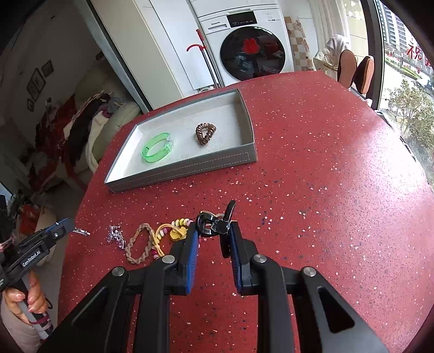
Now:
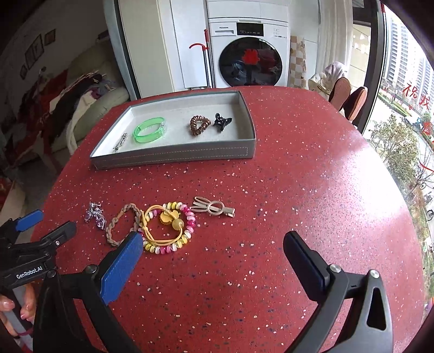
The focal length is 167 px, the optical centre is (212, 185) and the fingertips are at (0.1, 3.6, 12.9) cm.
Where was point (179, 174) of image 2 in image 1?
[186, 189]
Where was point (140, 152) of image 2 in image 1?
[149, 173]
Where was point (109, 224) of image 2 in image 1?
[128, 244]
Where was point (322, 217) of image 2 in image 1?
[333, 219]
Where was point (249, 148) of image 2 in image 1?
[250, 152]
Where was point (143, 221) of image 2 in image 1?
[155, 239]
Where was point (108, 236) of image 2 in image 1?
[128, 254]
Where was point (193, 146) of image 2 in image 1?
[197, 159]
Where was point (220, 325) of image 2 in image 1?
[225, 332]
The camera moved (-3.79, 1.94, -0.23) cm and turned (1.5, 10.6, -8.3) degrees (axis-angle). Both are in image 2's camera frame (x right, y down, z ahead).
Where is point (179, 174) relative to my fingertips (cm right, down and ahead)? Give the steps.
In image 1: (186, 189)
Lens distortion: small
With the camera's turn undone = (186, 189) rotated by (-1.5, -10.6, 8.3) degrees = (152, 187)
Parallax in x = 152 - 179 = -27 px
Pixels from centre = 152 - 212 = -60 px
Depth = (focal length * move right - pixels from centre * move ahead) / parallax = (167 * (-3.79) - (-60) * (-0.23)) / (-27) = (-632.93 - 13.8) / (-27) = -646.73 / (-27) = 24.0 cm
Right of the camera = (x - centre x) * depth / focal length = (179 - 212) * 24.0 / 167 = -4.7 cm
Down from the camera = (y - centre y) * depth / focal length = (174 - 185) * 24.0 / 167 = -1.6 cm
From the fingertips = (right, down, depth) - fingertips = (-4.7, -1.6, 24.0) - (0.1, 3.6, 12.9) = (-4.8, -5.2, 11.1) cm
If I closed now, would that point be between the fingertips? no
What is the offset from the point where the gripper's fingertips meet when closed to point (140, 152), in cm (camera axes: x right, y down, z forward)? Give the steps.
In image 1: (149, 173)
Lens distortion: small
With the camera's turn undone = (149, 173) rotated by (-1.5, -10.6, 8.3) degrees = (113, 164)
Parallax in x = 113 - 140 = -27 px
Pixels from centre = 113 - 212 = -99 px
Depth = (focal length * move right - pixels from centre * move ahead) / parallax = (167 * (-3.79) - (-99) * (-0.23)) / (-27) = (-632.93 - 22.77) / (-27) = -655.7 / (-27) = 24.3 cm
Right of the camera ~ -11.4 cm
Down from the camera ~ -5.2 cm
From the fingertips = (right, down, depth) - fingertips = (-11.4, -5.2, 24.3) - (0.1, 3.6, 12.9) = (-11.5, -8.8, 11.4) cm
If I closed now, would that point be between the fingertips? no
